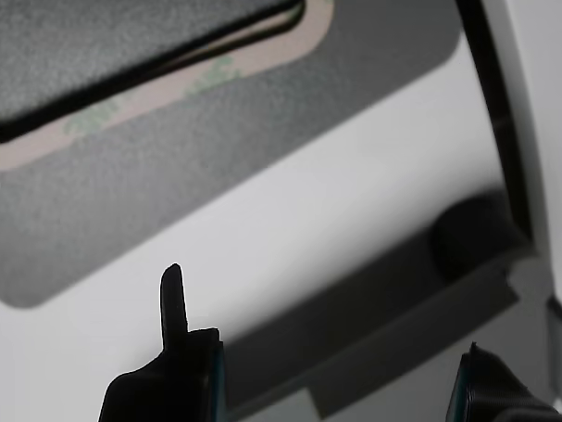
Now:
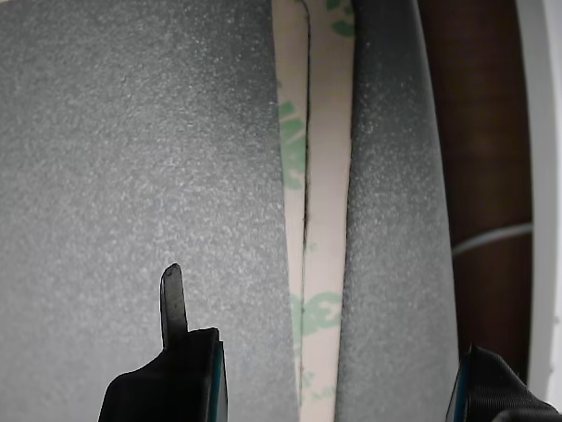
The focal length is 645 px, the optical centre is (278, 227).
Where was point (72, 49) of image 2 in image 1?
out of view
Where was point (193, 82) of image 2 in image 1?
out of view
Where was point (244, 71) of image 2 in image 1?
out of view
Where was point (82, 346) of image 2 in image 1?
out of view
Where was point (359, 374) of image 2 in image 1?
out of view
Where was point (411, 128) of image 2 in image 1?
out of view
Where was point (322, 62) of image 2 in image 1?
out of view
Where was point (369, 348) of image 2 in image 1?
out of view
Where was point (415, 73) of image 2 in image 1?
out of view
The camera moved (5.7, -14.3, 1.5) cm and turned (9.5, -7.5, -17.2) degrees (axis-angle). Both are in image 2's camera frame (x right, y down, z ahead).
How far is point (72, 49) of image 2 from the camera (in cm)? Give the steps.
Match in image 1: out of view, so can't triangulate
Estimated depth ~ 15.5 cm
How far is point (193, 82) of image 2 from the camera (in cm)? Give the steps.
Match in image 1: out of view, so can't triangulate
Estimated depth ~ 16.0 cm
